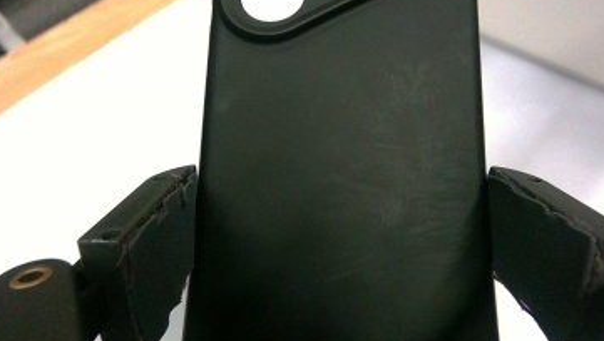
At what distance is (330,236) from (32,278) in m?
0.056

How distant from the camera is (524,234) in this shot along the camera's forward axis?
7.5 cm

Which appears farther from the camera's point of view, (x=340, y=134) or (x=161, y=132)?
(x=161, y=132)

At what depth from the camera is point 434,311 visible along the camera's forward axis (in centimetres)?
8.0

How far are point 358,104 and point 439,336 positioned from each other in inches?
2.21

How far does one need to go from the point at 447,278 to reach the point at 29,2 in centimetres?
188.9

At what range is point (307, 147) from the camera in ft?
0.279

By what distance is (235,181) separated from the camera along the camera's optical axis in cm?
8.5

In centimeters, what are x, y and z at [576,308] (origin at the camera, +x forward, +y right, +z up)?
(6.0, 4.7, -2.3)

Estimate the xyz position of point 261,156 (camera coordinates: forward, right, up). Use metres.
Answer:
(0.085, -0.009, 0.003)

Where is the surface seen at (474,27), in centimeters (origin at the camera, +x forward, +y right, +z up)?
(9.2, 4.4, 3.6)

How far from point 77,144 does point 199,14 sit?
0.153 metres

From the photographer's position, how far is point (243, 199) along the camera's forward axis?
84 mm

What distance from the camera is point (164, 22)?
0.319 meters

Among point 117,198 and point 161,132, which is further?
point 161,132

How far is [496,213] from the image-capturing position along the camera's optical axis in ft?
0.275

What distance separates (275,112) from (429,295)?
55mm

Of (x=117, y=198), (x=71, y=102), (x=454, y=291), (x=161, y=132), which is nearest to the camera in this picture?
(x=454, y=291)

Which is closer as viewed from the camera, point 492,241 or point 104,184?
point 492,241

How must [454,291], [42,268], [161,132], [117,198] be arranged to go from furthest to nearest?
[161,132]
[117,198]
[454,291]
[42,268]

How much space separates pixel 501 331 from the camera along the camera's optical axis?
6.90 inches

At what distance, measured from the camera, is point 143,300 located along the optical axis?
0.218ft
